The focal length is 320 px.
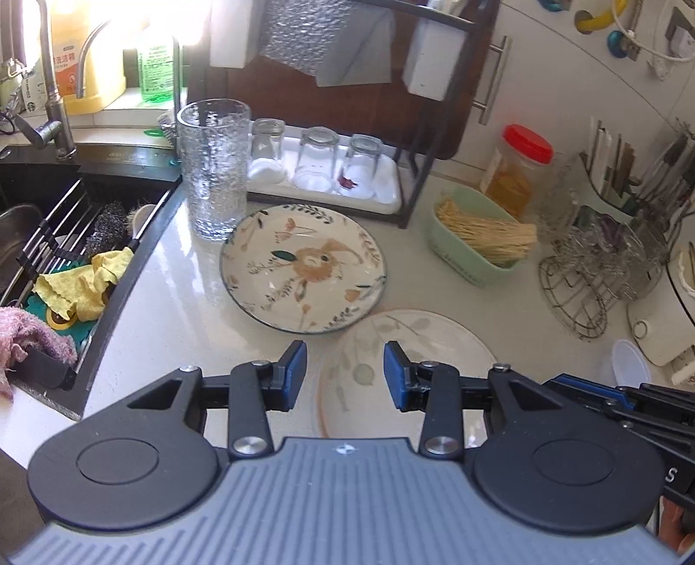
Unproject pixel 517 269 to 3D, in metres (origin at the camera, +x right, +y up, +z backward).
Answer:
(0.270, 0.007, -0.468)

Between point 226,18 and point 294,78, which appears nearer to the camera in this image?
point 226,18

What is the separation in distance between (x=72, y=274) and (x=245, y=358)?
13.70 inches

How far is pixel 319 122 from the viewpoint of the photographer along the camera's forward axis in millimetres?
435

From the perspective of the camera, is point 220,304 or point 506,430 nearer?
point 506,430

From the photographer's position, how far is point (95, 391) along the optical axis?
0.233 meters

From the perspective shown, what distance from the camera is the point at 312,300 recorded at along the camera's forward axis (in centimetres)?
35.0

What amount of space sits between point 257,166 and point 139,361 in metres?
0.319

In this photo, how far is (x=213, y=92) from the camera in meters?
0.368

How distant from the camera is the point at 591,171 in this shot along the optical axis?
43.2 cm

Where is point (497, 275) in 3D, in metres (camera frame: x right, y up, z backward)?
(0.186, -0.002, -0.376)

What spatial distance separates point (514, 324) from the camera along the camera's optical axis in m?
0.397

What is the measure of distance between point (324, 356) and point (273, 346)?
5.2 cm

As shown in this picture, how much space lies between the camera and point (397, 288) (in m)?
0.394

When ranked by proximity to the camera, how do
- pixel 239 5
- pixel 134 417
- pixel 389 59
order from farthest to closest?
pixel 389 59 → pixel 239 5 → pixel 134 417

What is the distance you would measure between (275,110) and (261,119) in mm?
24

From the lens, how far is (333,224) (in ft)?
1.354

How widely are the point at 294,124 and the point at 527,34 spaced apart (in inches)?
15.73

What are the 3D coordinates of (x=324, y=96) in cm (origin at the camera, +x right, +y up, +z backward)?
(-3.2, 24.7, -40.9)

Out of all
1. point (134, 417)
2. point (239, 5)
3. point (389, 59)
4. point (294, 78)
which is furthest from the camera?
point (294, 78)

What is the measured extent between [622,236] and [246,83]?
623 millimetres

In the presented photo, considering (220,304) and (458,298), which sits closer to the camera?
(220,304)

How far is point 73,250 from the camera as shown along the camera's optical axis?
41.1 centimetres
